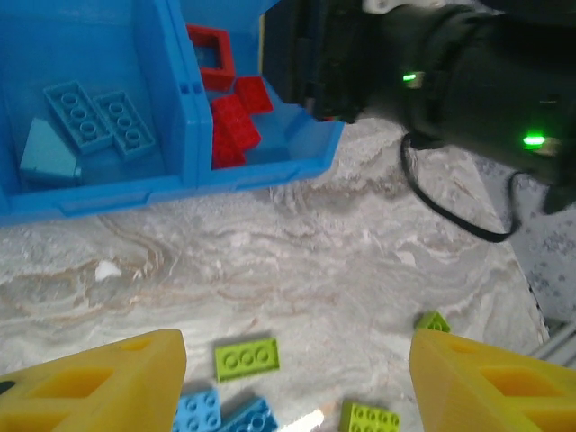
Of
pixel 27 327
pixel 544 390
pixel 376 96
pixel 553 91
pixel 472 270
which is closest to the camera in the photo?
pixel 544 390

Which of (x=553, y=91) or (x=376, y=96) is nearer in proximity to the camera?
(x=553, y=91)

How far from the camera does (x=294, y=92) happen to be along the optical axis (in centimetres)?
20.5

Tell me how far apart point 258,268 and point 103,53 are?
28.6cm

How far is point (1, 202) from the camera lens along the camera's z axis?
0.812 feet

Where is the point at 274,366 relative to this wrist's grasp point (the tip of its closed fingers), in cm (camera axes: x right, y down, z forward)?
(-2.0, 11.6, 26.1)

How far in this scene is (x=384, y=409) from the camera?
0.402 m

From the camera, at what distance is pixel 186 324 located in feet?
1.110

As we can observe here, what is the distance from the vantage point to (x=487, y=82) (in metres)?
0.132

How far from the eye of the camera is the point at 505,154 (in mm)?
138

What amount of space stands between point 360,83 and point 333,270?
0.278 meters

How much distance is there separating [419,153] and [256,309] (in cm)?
35.8

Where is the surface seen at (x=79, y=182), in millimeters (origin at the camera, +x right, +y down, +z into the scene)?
(-194, -31, 320)

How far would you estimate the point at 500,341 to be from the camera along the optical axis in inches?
20.12

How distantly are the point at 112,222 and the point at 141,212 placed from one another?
28mm

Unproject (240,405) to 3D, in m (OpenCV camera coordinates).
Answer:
(-0.050, 0.182, 0.337)

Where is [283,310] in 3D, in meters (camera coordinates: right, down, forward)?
(-0.009, 0.102, 0.385)

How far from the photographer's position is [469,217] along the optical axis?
0.561 meters

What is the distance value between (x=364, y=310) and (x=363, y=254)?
6.9cm

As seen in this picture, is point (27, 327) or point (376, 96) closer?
point (376, 96)

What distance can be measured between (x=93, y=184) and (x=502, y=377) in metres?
0.359

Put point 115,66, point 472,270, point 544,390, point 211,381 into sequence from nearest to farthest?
point 544,390, point 211,381, point 115,66, point 472,270

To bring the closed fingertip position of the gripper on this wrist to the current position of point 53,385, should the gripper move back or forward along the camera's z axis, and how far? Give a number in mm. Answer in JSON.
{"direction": "back", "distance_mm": 28}

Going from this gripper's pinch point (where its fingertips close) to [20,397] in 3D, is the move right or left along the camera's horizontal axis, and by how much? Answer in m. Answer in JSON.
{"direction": "left", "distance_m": 0.047}

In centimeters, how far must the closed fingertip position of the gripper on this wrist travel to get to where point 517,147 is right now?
11.0

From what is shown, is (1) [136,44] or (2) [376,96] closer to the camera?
(2) [376,96]

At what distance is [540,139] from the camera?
4.82 inches
